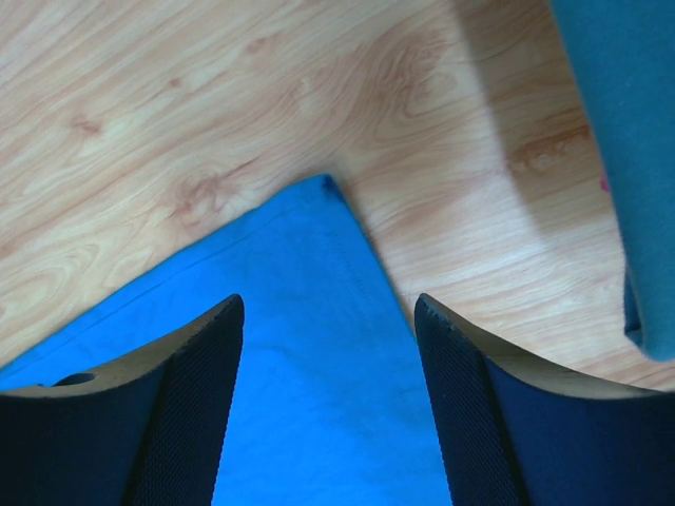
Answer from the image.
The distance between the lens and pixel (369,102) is 17.9 cm.
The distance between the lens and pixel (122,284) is 23.8 cm.
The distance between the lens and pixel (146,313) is 24.1 cm.
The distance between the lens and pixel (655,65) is 8.4 cm.
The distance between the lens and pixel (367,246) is 20.0 cm.
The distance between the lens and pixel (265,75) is 18.3 cm.
